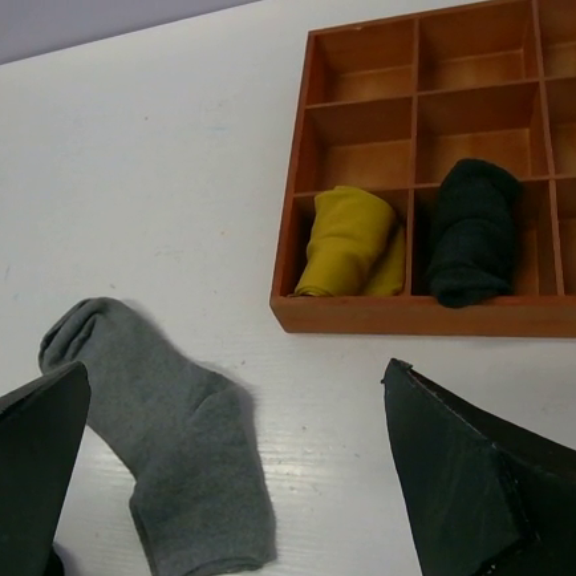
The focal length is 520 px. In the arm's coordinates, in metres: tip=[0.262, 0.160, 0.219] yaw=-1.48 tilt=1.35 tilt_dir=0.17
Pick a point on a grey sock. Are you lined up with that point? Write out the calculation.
Grey sock: pixel (171, 416)
Spot straight below the gripper: (355, 483)
Error right in the picture ≈ -0.124 m
Error up in the picture ≈ 0.049 m
Picture right, in the arm's axes = (cos(yaw), sin(yaw)) = (cos(-1.48), sin(-1.48)) = (0.091, -0.996)
Picture up, in the arm's axes = (-sin(yaw), cos(yaw)) = (0.996, 0.091)
Move = error right × picture right + error up × picture up = -0.124 × (0.091, -0.996) + 0.049 × (0.996, 0.091) = (0.038, 0.128) m
Goal = tip + move = (0.262, 0.160) + (0.038, 0.128) = (0.300, 0.288) m
Distance to move = √(0.038² + 0.128²) = 0.134 m
Lined up (within 0.02 m)? 0.134 ≥ 0.02, so no
